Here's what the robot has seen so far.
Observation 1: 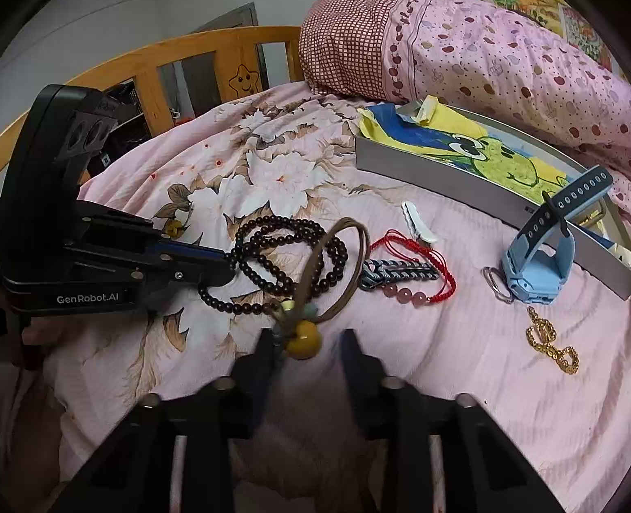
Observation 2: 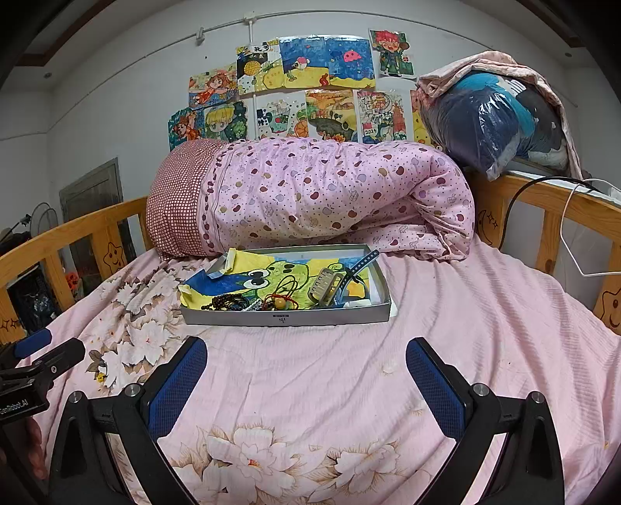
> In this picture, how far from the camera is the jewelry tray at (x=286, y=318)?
approximately 34.7cm
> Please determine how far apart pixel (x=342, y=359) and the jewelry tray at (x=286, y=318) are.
approximately 10.8cm
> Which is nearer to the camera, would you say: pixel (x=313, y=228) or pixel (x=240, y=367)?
pixel (x=240, y=367)
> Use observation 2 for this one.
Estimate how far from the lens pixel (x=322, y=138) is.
approximately 111.2cm
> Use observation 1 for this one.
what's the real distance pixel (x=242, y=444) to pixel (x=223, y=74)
approximately 60.4cm
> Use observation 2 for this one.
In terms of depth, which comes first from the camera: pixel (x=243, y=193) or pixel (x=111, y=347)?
pixel (x=111, y=347)
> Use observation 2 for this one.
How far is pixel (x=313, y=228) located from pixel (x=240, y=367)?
approximately 35.1cm
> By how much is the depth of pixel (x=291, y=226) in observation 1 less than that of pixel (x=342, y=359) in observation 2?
10.0cm
